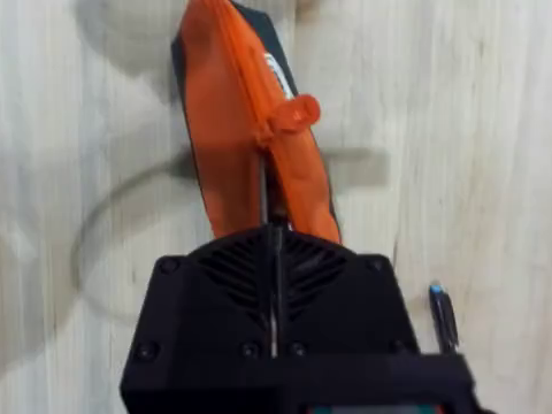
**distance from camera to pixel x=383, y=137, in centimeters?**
33.3

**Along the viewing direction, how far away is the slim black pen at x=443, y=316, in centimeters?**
35.5

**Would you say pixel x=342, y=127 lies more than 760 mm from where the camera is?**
no

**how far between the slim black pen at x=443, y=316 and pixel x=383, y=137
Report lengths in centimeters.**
15.8

